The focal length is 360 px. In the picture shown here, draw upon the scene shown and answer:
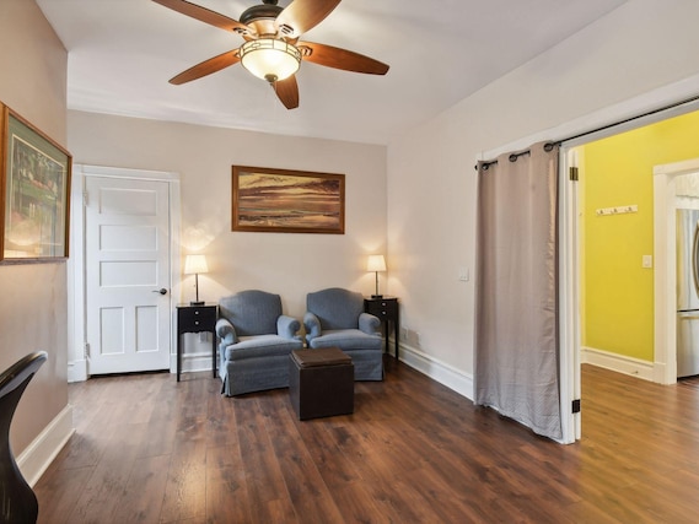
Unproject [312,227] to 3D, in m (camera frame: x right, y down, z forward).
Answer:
(-0.45, -0.42, 4.41)

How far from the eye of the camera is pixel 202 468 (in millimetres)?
2130

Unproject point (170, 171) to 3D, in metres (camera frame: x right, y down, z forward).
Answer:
(-1.94, -0.98, 3.89)

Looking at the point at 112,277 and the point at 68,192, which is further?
the point at 112,277

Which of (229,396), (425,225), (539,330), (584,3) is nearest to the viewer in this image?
(584,3)

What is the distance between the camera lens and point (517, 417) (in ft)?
8.96

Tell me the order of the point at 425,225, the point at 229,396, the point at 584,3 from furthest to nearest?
the point at 425,225 > the point at 229,396 > the point at 584,3

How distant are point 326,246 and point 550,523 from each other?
3.34m

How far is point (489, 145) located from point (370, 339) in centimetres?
208

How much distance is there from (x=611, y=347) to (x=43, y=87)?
5515mm

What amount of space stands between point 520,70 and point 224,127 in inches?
117

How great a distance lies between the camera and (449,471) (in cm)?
212

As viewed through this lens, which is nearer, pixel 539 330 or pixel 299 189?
pixel 539 330

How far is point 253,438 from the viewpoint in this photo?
8.14 feet

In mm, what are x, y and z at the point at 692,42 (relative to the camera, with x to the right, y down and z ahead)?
(1663, -1068, 1799)

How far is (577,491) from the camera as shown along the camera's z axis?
1938 mm

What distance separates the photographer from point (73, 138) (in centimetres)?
358

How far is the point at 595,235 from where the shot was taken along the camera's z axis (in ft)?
14.2

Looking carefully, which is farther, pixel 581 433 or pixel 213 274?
pixel 213 274

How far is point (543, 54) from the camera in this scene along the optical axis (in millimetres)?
2546

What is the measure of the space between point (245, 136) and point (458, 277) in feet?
9.27

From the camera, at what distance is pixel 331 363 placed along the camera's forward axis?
2.88m

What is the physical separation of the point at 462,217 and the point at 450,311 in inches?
35.7
